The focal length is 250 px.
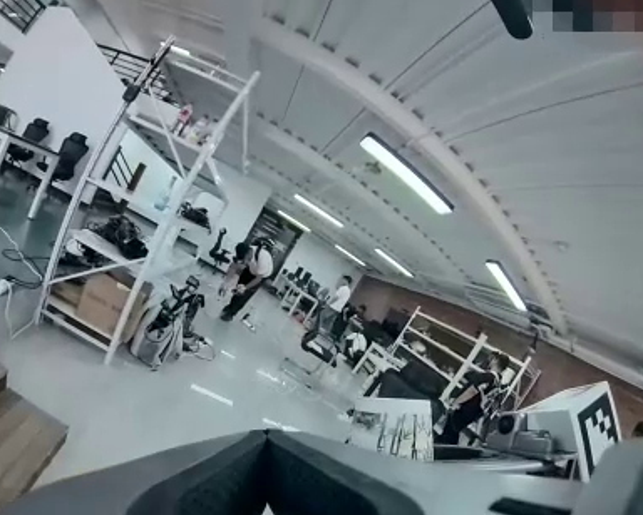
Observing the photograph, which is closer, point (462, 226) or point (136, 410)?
point (136, 410)

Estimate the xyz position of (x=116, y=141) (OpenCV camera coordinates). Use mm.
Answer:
(-3350, -2229, 3395)

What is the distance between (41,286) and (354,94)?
277.0 cm

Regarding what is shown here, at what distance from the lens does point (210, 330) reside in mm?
2655

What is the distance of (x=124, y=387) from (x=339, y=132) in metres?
3.52

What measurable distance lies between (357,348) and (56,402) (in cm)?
522.9

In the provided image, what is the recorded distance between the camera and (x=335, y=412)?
262.4 centimetres

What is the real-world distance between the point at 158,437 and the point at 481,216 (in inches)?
132.69

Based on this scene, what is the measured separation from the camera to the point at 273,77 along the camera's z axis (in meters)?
2.70

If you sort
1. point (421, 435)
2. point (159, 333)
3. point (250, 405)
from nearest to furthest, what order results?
point (421, 435), point (159, 333), point (250, 405)

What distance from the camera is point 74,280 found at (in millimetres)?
1182

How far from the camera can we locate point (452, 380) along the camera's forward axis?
4.07m

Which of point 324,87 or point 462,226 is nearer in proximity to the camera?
point 324,87

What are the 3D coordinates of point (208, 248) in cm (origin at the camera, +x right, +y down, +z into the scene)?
(-226.8, -24.8, 483.0)

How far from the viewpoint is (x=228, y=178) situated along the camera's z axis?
485.7cm

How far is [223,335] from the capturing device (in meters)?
2.74

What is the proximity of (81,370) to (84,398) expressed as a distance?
0.757 ft

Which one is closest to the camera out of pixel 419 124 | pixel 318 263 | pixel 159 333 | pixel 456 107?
pixel 159 333

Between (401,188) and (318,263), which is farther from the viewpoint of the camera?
(318,263)

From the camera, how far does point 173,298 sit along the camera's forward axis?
5.884 feet

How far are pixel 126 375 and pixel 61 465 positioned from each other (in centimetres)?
76.9

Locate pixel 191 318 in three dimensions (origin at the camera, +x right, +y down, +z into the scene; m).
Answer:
(-1.210, 0.553, 2.106)

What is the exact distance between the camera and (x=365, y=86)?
6.959 feet
